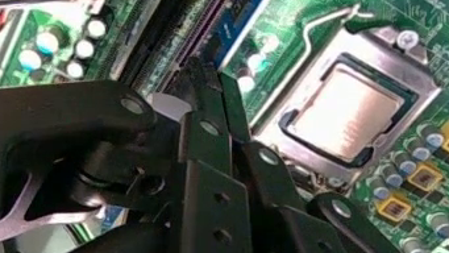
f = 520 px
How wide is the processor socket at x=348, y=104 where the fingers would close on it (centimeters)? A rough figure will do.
Something like 6 centimeters.
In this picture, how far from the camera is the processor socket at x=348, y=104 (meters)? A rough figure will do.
0.19 meters.
